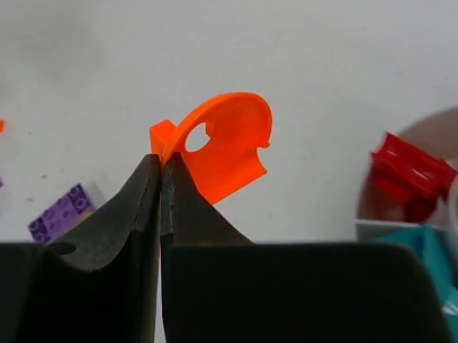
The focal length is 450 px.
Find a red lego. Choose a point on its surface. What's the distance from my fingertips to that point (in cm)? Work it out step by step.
Where the fingertips would meet: at (165, 163), depth ≈ 14.9 cm
Red lego: at (415, 178), depth ≈ 22.6 cm
Ahead = object depth - fingertip depth = 22.6 - 14.9 = 7.7 cm
Right of the fingertips ≈ 12.5 cm
Down from the fingertips ≈ 1.8 cm
Total distance = √(ahead² + right² + down²) = √(7.7² + 12.5² + 1.8²) = 14.8 cm
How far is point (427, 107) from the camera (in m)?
0.35
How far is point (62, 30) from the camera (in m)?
0.59
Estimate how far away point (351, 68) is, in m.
0.39
